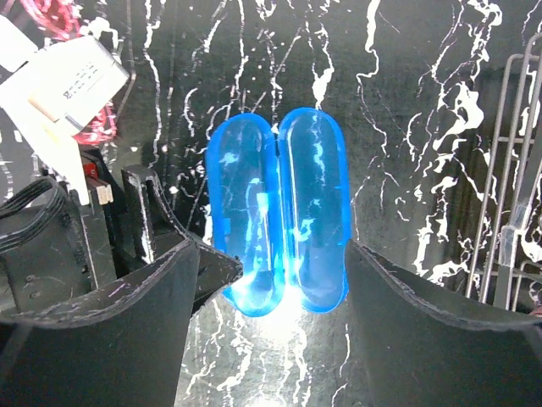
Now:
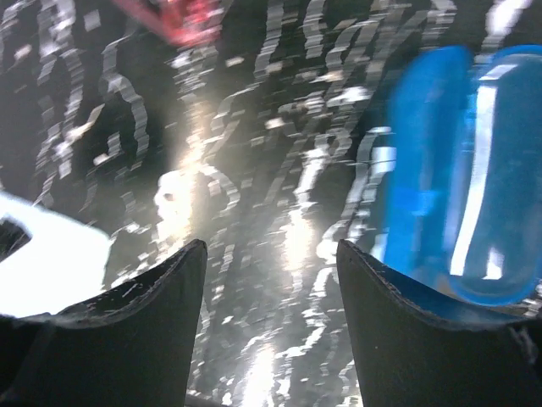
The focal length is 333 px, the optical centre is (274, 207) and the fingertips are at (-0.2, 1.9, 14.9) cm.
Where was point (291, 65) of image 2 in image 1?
[173, 146]
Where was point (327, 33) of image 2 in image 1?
[195, 119]
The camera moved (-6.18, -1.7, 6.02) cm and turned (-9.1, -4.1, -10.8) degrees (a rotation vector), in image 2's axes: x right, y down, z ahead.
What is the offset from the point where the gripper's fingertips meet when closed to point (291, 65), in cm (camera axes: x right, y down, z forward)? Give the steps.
Match in image 1: (173, 146)
Lens distortion: small
With the camera's turn undone = (173, 146) rotated by (9.1, 4.1, 10.8) degrees = (213, 75)
Disparity in x = 213 - 291 = -78 px
Pixels from centre = 213 - 274 = -61 px
Depth = (focal length · move right - pixels from centre · move ahead) / disparity = (333 · (-6.18) - (-61) · 6.02) / (-78) = (-2057.94 - (-367.22)) / (-78) = -1690.72 / (-78) = 21.7 cm
Right of the camera = (x - centre x) · depth / focal length = (291 - 274) · 21.7 / 333 = 1.1 cm
Down from the camera = (y - centre y) · depth / focal length = (65 - 207) · 21.7 / 333 = -9.3 cm
Offset = (right, down, depth) - fingertips = (1.1, -9.3, 21.7) - (-0.2, 1.9, 14.9) = (1.3, -11.2, 6.8) cm
Between the fingers? no
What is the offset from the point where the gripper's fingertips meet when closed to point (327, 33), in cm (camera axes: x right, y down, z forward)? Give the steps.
Match in image 1: (195, 119)
Lens distortion: small
With the camera's turn undone = (195, 119) rotated by (9.1, 4.1, 10.8) degrees = (239, 49)
Disparity in x = 239 - 327 = -88 px
Pixels from centre = 239 - 274 = -35 px
Depth = (focal length · move right - pixels from centre · move ahead) / disparity = (333 · (-6.18) - (-35) · 6.02) / (-88) = (-2057.94 - (-210.7)) / (-88) = -1847.24 / (-88) = 21.0 cm
Right of the camera = (x - centre x) · depth / focal length = (327 - 274) · 21.0 / 333 = 3.3 cm
Down from the camera = (y - centre y) · depth / focal length = (33 - 207) · 21.0 / 333 = -11.0 cm
Offset = (right, down, depth) - fingertips = (3.3, -11.0, 21.0) - (-0.2, 1.9, 14.9) = (3.5, -12.9, 6.1) cm
Between the fingers? no
